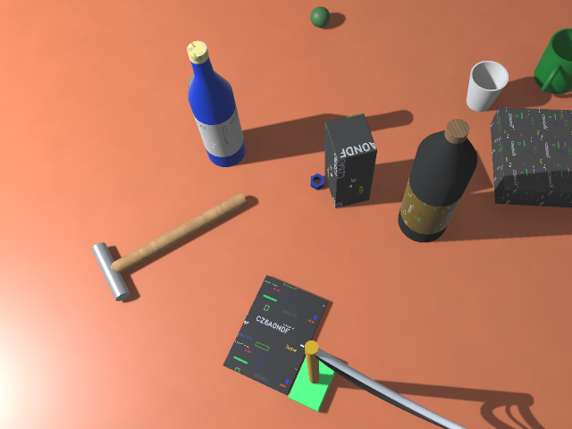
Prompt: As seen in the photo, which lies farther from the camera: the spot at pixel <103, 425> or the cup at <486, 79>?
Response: The cup at <486, 79>.

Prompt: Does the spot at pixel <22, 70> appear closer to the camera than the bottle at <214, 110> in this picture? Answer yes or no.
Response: No.

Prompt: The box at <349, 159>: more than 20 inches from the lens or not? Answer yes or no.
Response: Yes.

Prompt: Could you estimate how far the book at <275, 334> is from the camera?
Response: 39.0 inches.

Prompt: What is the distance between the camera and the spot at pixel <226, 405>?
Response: 37.7 inches.

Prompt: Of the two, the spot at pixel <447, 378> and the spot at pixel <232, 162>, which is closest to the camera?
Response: The spot at pixel <447, 378>.

